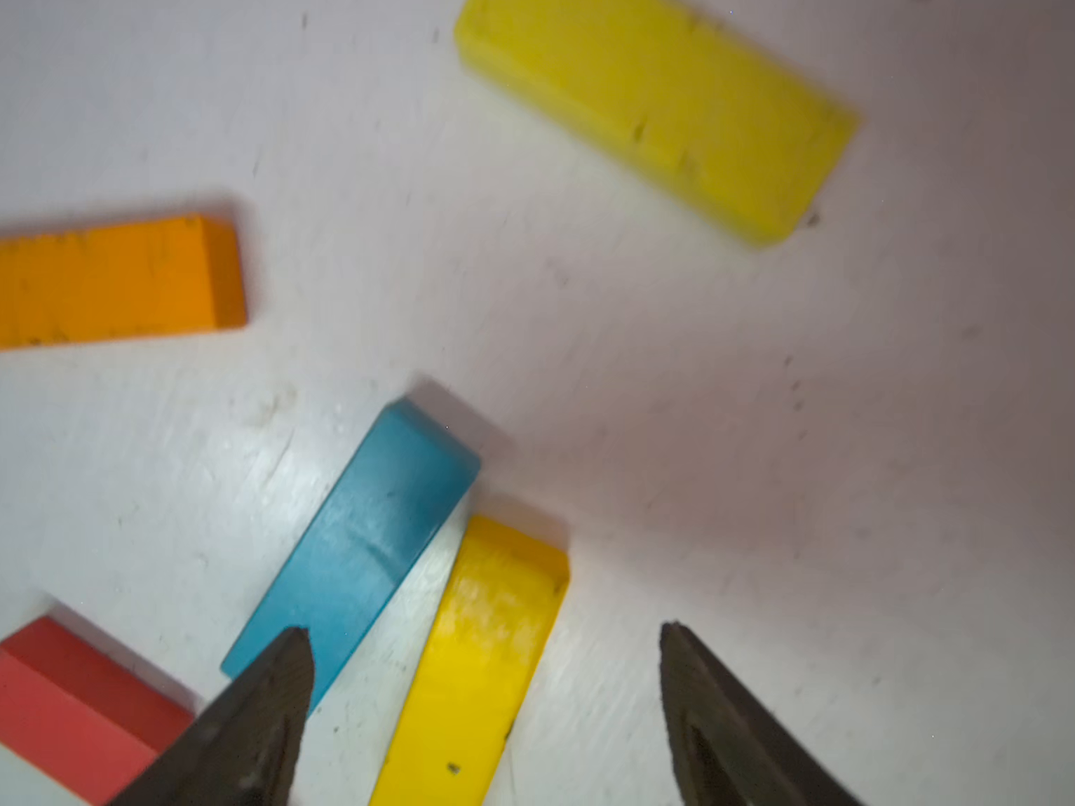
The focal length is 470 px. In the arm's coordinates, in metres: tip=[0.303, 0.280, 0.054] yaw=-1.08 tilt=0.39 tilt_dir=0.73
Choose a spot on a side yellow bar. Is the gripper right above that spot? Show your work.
Side yellow bar: pixel (510, 576)
Going straight down, the gripper lands at: (510, 582)
Offset right in the picture ≈ 0.000 m
Offset up in the picture ≈ 0.001 m
Picture right, in the arm's axes = (cos(yaw), sin(yaw)) = (cos(-1.08), sin(-1.08)) = (0.471, -0.882)
Picture up, in the arm's axes = (-sin(yaw), cos(yaw)) = (0.882, 0.471)
Move = offset right · picture right + offset up · picture up = 0.000 · (0.471, -0.882) + 0.001 · (0.882, 0.471) = (0.001, 0.000) m
Goal = tip + move = (0.303, 0.280) + (0.001, 0.000) = (0.304, 0.280) m
Distance to move = √(0.001² + 0.000²) = 0.001 m
Lined up (within 0.02 m)? 0.001 < 0.02, so yes
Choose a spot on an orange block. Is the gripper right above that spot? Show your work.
Orange block: pixel (150, 278)
Going straight down, the gripper lands at: (510, 582)
Offset right in the picture ≈ -0.094 m
Offset up in the picture ≈ 0.073 m
Picture right, in the arm's axes = (cos(yaw), sin(yaw)) = (cos(-1.08), sin(-1.08)) = (0.471, -0.882)
Picture up, in the arm's axes = (-sin(yaw), cos(yaw)) = (0.882, 0.471)
Move = offset right · picture right + offset up · picture up = -0.094 · (0.471, -0.882) + 0.073 · (0.882, 0.471) = (0.020, 0.117) m
Goal = tip + move = (0.303, 0.280) + (0.020, 0.117) = (0.323, 0.397) m
Distance to move = √(0.020² + 0.117²) = 0.119 m
Lined up (within 0.02 m)? 0.119 ≥ 0.02, so no
